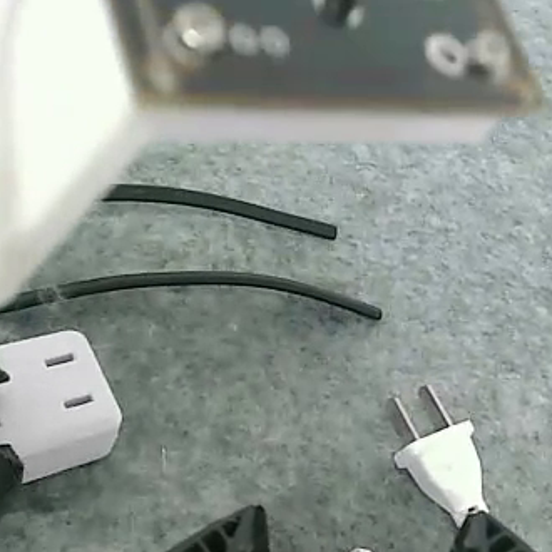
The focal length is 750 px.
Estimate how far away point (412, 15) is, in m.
0.069
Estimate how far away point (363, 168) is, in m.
0.299
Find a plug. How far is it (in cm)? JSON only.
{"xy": [442, 464], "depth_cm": 21.9}
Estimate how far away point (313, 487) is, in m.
0.213
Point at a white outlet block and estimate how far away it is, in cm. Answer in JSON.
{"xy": [56, 410], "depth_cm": 17.9}
